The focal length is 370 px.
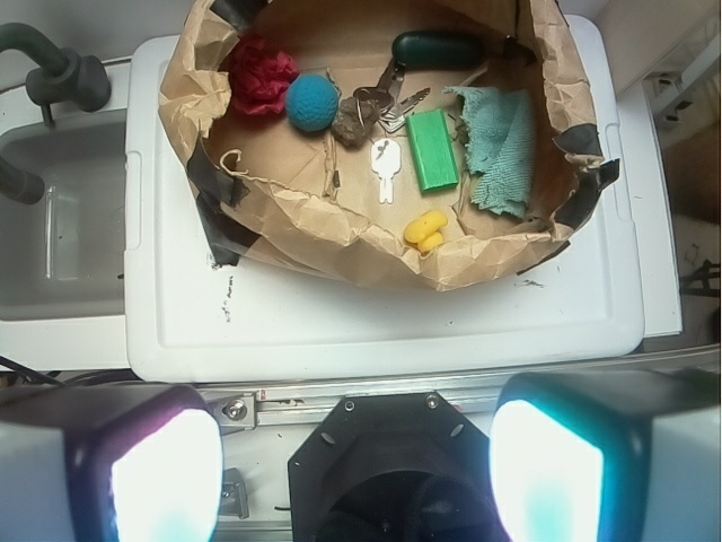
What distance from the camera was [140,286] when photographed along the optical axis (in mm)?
290

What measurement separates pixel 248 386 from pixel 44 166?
0.910 feet

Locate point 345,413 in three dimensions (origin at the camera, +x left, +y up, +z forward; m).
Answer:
(-0.002, -0.096, 0.260)

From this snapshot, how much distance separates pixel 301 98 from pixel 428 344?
20.5 cm

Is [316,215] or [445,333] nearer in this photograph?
[316,215]

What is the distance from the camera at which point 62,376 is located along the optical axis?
30.2 centimetres

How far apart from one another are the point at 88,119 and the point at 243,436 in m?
0.311

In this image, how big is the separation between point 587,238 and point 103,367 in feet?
1.333

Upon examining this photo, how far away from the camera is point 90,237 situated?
31.4 centimetres

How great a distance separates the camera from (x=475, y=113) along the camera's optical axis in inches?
11.08

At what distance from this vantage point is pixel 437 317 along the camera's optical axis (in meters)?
0.282

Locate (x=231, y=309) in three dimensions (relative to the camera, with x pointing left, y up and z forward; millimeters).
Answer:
(86, -26, 287)

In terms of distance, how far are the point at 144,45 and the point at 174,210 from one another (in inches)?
6.10

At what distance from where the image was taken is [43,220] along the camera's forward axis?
317mm

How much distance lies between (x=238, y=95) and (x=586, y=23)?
1.003 feet

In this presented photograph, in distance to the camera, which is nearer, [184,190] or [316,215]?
[316,215]

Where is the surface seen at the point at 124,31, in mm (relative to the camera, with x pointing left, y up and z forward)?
(188, 211, 298)

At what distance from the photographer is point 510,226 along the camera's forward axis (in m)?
0.285

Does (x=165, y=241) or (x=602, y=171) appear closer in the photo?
(x=602, y=171)

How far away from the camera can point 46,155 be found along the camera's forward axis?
1.055 feet

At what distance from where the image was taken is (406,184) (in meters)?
0.298
